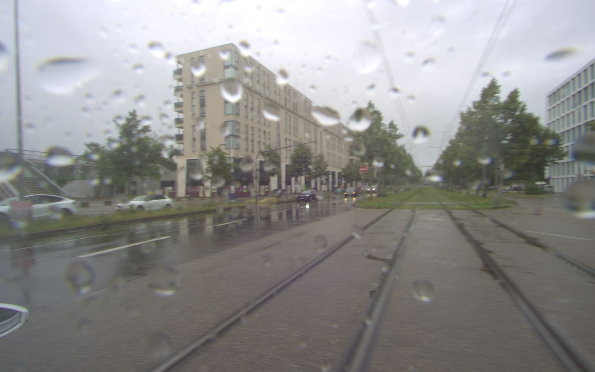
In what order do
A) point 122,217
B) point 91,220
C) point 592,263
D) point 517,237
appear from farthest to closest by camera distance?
point 122,217 → point 91,220 → point 517,237 → point 592,263

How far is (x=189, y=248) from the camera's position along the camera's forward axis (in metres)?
7.99

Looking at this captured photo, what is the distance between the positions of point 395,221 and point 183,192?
5065 centimetres

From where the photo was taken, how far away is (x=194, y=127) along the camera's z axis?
55.5 meters

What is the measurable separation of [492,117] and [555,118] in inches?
2768

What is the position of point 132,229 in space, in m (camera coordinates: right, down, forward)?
(-10.22, 2.26, 18.83)

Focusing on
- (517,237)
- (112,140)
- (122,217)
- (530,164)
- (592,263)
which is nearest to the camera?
(592,263)

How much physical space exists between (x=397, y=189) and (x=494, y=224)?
49.0 m

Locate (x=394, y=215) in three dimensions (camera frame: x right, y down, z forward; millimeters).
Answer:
(4859, 1171, 15282)

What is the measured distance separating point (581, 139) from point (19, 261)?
87.8m

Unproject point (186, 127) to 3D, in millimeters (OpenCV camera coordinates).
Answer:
(-20583, -11327, 56037)

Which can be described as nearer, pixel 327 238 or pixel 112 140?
pixel 327 238

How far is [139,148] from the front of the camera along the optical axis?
1823 centimetres

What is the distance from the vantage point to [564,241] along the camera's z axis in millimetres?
8062

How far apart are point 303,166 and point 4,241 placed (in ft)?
118

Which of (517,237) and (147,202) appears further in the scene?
(147,202)

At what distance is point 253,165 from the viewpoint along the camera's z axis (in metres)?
58.0

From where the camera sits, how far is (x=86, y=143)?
237 ft

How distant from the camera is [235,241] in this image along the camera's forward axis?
8851 millimetres

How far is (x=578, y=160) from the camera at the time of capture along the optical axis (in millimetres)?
63369

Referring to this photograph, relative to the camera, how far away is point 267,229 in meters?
11.4

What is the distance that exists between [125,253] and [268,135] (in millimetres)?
57061

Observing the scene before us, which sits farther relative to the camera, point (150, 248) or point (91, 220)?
point (91, 220)
